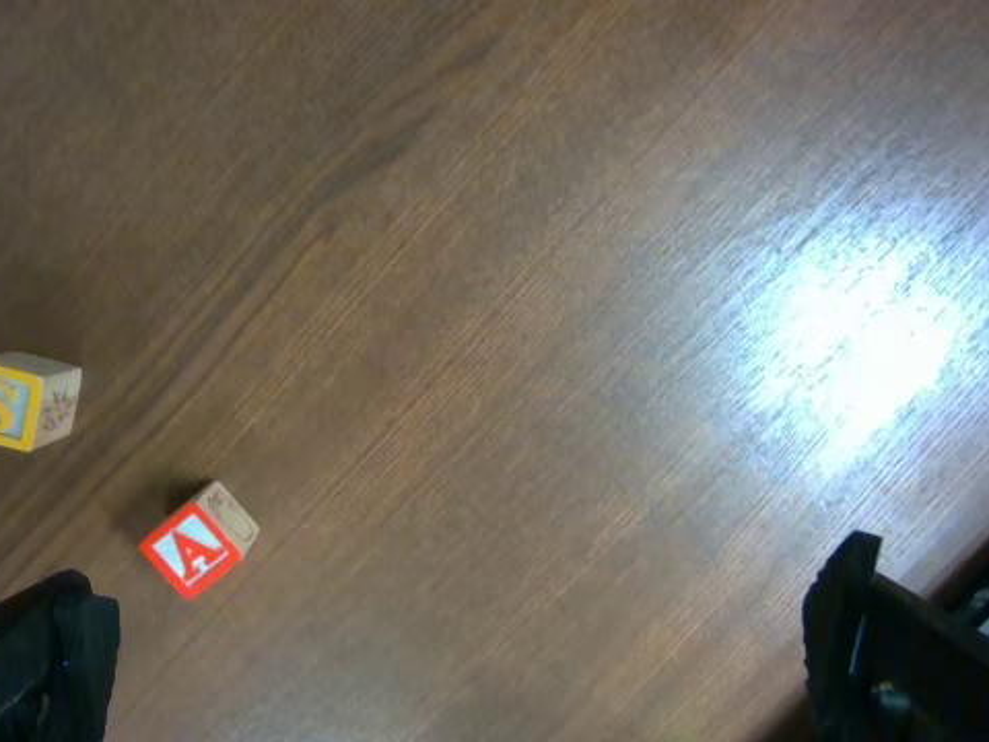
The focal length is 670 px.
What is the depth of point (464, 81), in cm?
27.3
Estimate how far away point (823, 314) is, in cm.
28.8
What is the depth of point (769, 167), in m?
0.280
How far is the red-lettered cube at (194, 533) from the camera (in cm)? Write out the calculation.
Real span ~ 3.0 cm
Opposite edges: (177, 513), (227, 570)
Span in pixels = sqrt((227 - 177)**2 + (570 - 513)**2) = 76 px
Distance = focal length * real span / span in pixels = 670 * 3.0 / 76 = 26.4 cm
